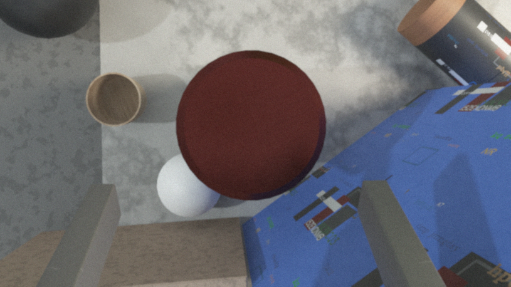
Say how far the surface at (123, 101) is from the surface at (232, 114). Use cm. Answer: 14.0
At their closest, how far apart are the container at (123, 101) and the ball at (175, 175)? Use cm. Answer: 3.5
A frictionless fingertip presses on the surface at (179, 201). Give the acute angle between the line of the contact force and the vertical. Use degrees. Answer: 24
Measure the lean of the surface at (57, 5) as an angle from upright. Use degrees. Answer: 40
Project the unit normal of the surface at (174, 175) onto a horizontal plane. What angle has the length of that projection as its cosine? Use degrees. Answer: 54
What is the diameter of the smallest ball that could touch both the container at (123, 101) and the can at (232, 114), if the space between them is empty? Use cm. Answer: 3.2
